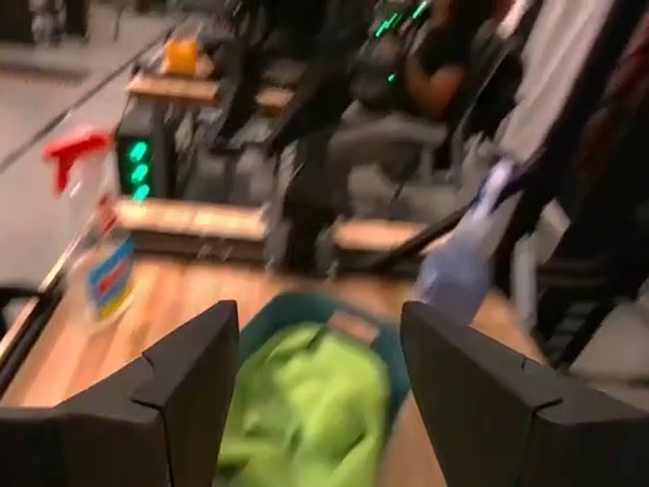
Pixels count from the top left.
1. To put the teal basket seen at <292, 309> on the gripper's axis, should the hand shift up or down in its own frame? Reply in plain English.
In gripper coordinates, the vertical direction toward the teal basket seen at <292, 309> is down.
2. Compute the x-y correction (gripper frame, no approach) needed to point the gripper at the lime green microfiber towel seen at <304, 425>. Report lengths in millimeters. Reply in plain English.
Move 7 mm to the right and 232 mm down.
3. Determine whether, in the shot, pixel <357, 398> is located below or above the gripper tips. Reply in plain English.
In the shot, pixel <357, 398> is below the gripper tips.
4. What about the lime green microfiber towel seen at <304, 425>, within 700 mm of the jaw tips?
Yes
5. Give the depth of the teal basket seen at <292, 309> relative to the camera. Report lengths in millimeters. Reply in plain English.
Its depth is about 555 mm.
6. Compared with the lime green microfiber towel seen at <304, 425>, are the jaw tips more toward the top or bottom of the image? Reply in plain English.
The jaw tips are nearer the top of the image than the lime green microfiber towel seen at <304, 425>.
